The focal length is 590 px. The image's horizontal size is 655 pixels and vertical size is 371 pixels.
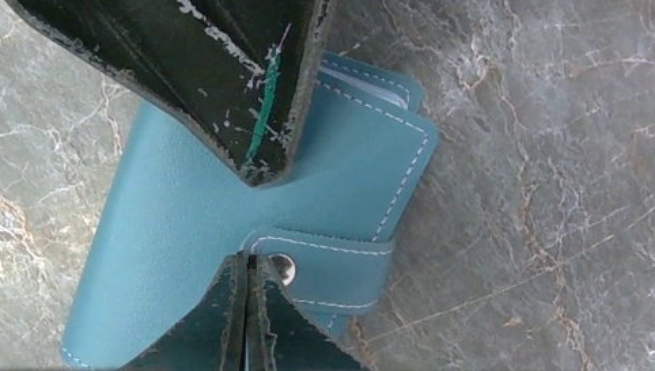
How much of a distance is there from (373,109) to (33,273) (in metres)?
0.11

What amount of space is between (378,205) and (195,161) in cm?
5.0

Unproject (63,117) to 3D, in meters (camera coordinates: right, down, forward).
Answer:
(-0.077, -0.020, 0.164)

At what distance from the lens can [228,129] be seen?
0.428 ft

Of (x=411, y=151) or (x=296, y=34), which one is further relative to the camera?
(x=411, y=151)

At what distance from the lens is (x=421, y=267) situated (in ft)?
0.61

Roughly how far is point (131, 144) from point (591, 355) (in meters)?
0.16

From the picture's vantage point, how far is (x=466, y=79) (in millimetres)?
177

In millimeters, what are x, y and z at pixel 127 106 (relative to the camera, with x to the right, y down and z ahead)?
(-58, -23, 165)

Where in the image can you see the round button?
[280, 269]

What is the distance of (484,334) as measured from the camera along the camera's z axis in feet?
0.63

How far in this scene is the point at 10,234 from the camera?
167 mm

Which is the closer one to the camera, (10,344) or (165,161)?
(165,161)

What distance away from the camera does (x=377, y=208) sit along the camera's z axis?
158 millimetres

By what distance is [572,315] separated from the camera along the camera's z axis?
19.5 cm

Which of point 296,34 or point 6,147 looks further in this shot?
point 6,147

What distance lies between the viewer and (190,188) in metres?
0.15

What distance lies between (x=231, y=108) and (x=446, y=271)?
94 millimetres

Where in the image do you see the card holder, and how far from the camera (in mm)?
[184, 211], 152 mm
